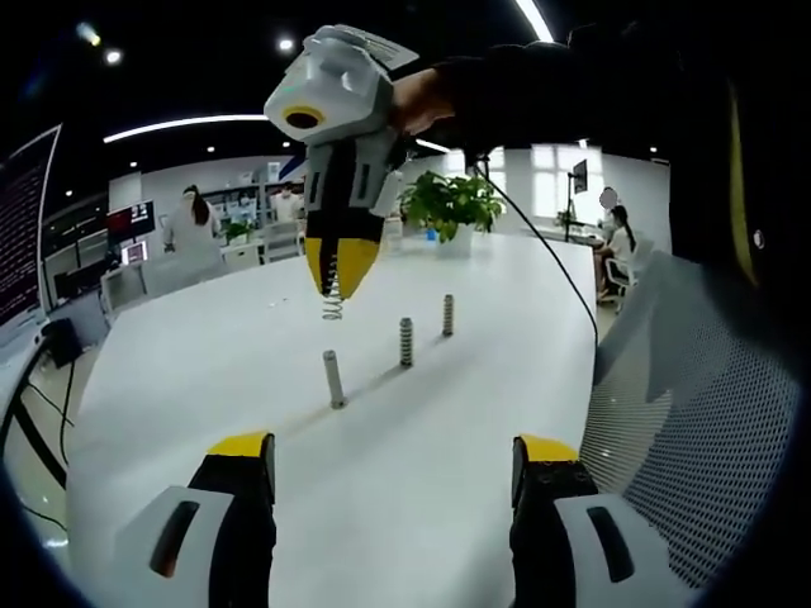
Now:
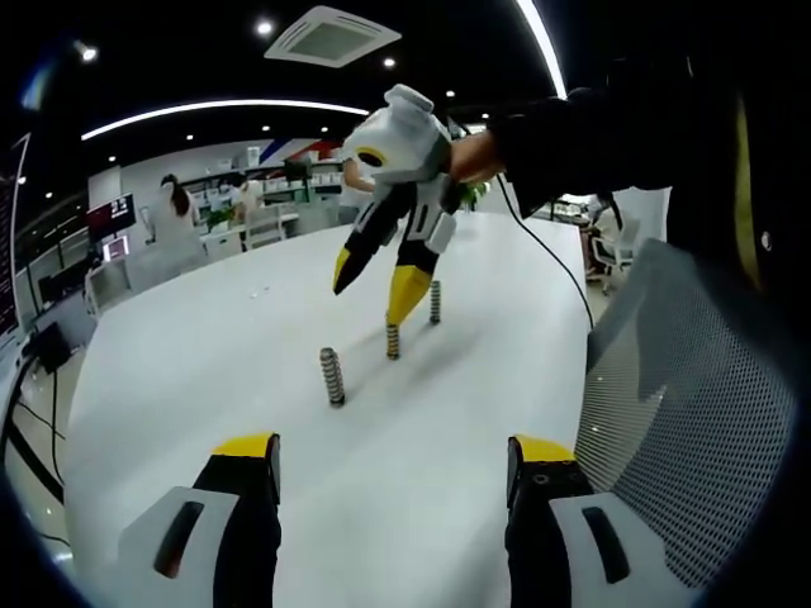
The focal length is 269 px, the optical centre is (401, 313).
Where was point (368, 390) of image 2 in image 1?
[372, 395]
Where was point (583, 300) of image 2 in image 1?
[594, 316]
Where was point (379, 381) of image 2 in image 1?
[385, 388]
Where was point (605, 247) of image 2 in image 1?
[618, 268]
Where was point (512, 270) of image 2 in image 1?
[525, 288]
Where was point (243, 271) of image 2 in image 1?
[259, 282]
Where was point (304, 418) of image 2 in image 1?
[311, 418]
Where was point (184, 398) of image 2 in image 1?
[193, 394]
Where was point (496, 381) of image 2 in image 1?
[503, 391]
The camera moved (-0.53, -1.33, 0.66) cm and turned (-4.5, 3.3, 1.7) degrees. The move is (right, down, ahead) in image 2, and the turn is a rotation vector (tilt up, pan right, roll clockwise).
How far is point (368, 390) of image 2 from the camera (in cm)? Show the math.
In image 1: (372, 395)
Lens distortion: small
With the camera's turn undone = (372, 395) rotated by (4.5, -3.3, -1.7) degrees = (359, 374)
Shift in y = 374 - 390 = -16 px
Pixels from centre = 374 - 313 = 61 px
Depth = (focal length * move down - pixels from centre * move ahead) / shift = (269 * (-1.33) - 61 * 0.66) / (-16) = (-357.77 - 40.26) / (-16) = -398.03 / (-16) = 24.9 cm
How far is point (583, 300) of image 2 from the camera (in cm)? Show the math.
In image 1: (594, 316)
Lens distortion: too large to triangulate
Depth by eye: about 42.1 cm
